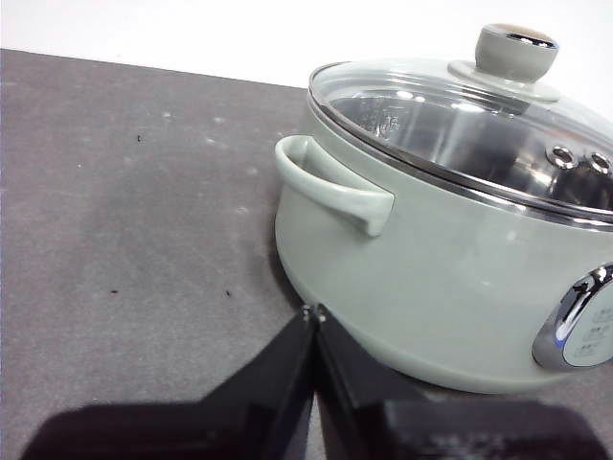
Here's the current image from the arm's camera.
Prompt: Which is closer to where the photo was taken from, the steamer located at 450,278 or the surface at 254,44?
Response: steamer located at 450,278

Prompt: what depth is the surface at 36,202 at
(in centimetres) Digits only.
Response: 35.2

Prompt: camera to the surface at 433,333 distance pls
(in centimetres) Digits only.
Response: 23.6

